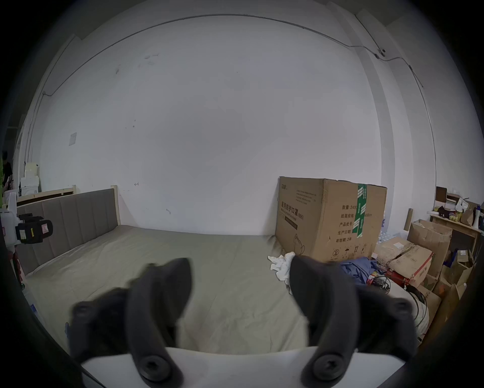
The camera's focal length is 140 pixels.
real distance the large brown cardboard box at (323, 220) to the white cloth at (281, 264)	0.331 m.
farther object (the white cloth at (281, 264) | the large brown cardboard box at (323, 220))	The white cloth.
